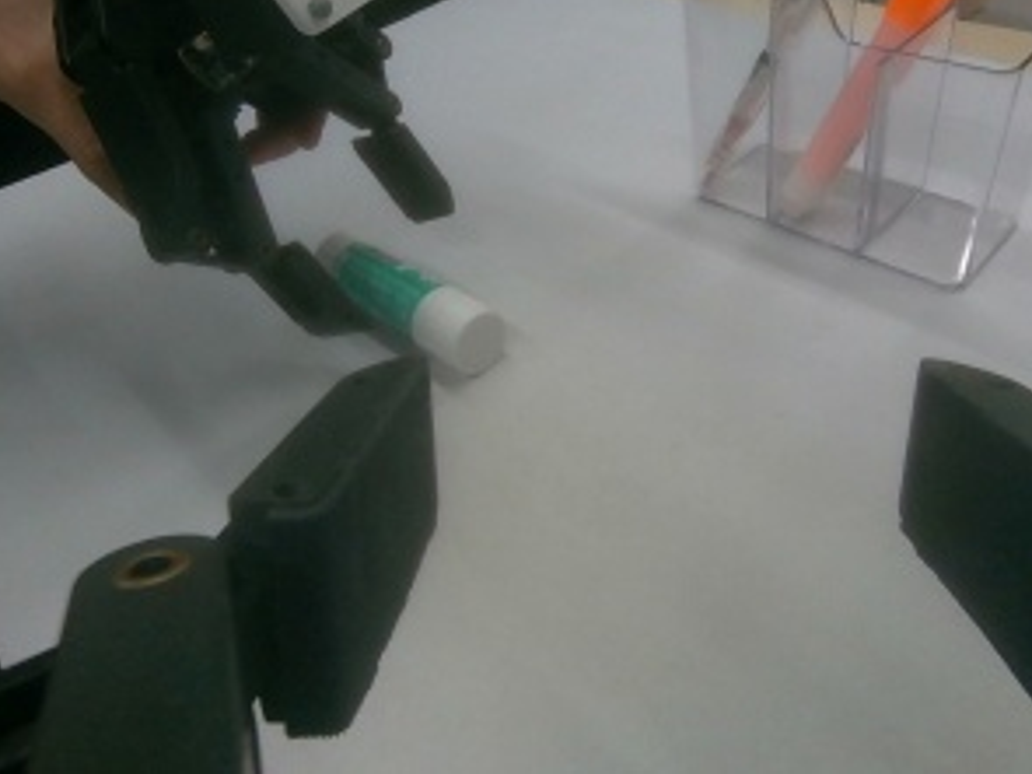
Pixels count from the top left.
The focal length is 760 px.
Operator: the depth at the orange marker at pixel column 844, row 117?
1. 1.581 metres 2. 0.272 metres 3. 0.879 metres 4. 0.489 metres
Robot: 2
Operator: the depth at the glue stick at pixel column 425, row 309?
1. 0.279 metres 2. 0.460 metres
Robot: 1
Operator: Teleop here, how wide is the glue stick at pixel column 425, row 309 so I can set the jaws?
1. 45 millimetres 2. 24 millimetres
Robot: 2
